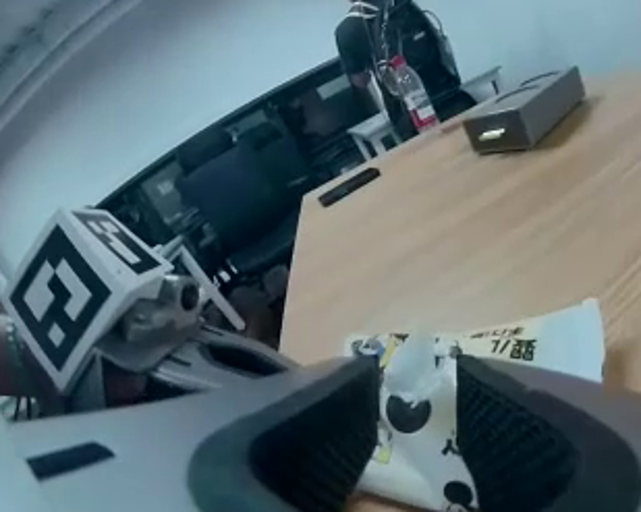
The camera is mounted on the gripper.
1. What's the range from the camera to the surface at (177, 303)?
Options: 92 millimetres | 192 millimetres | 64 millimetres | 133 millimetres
192 millimetres
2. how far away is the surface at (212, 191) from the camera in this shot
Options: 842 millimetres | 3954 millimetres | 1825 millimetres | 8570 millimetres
1825 millimetres
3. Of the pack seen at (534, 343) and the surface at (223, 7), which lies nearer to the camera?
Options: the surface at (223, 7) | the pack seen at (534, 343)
the pack seen at (534, 343)
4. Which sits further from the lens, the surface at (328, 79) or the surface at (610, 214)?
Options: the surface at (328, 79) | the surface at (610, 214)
the surface at (328, 79)
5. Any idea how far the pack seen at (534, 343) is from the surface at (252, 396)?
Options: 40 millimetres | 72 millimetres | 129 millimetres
129 millimetres
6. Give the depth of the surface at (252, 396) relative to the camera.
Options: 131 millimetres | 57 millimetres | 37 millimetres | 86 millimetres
86 millimetres
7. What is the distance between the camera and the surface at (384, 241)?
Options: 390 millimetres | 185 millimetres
390 millimetres
